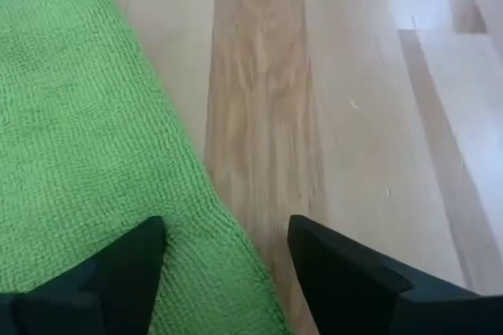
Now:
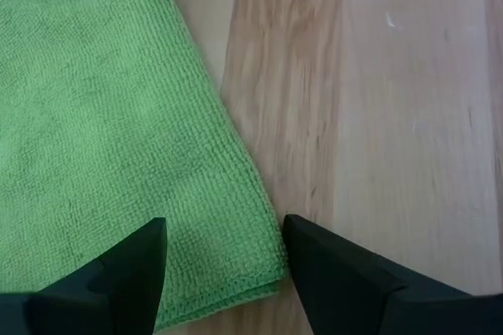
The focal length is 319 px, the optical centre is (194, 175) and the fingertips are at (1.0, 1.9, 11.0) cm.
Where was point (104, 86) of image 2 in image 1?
[53, 124]
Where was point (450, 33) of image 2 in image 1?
[398, 122]
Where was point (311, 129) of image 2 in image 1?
[302, 191]
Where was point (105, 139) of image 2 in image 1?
[58, 189]
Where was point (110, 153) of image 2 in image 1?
[66, 207]
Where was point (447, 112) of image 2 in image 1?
[409, 187]
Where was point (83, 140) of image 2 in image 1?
[19, 188]
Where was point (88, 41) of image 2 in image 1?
[31, 68]
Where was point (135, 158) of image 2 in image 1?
[102, 217]
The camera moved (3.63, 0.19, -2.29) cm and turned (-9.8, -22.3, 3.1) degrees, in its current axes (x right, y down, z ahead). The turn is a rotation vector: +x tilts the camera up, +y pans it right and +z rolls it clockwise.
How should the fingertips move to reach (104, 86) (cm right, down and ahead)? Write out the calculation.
In image 1: (53, 124)
Lens distortion: small
Without the rotation = (53, 124) rotated by (9.8, 22.3, -3.1) degrees = (179, 77)
Shift in x = 179 - 104 = 75 px
Pixels from centre = 179 - 194 = -15 px
Depth = (focal length * move right - pixels from centre * move ahead) / shift = (319 * 3.63 - (-15) * (-2.29)) / 75 = (1157.97 - 34.35) / 75 = 1123.62 / 75 = 15.0 cm
Right of the camera = (x - centre x) * depth / focal length = (104 - 194) * 15.0 / 319 = -4.2 cm
Down from the camera = (y - centre y) * depth / focal length = (86 - 175) * 15.0 / 319 = -4.2 cm
Offset = (right, down, depth) - fingertips = (-4.2, -4.2, 15.0) - (1.0, 1.9, 11.0) = (-5.2, -6.1, 4.0) cm
Between the fingers? no
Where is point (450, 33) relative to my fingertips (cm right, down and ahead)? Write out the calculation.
In image 1: (398, 122)
Lens distortion: small
Without the rotation = (398, 122) rotated by (9.8, 22.3, -3.1) degrees = (667, 0)
Shift in x = 667 - 450 = 217 px
Pixels from centre = 667 - 194 = 473 px
Depth = (focal length * move right - pixels from centre * move ahead) / shift = (319 * 3.63 - 473 * (-2.29)) / 217 = (1157.97 - (-1083.17)) / 217 = 2241.14 / 217 = 10.3 cm
Right of the camera = (x - centre x) * depth / focal length = (450 - 194) * 10.3 / 319 = 8.3 cm
Down from the camera = (y - centre y) * depth / focal length = (33 - 175) * 10.3 / 319 = -4.6 cm
Offset = (right, down, depth) - fingertips = (8.3, -4.6, 10.3) - (1.0, 1.9, 11.0) = (7.3, -6.5, -0.7) cm
Between the fingers? no
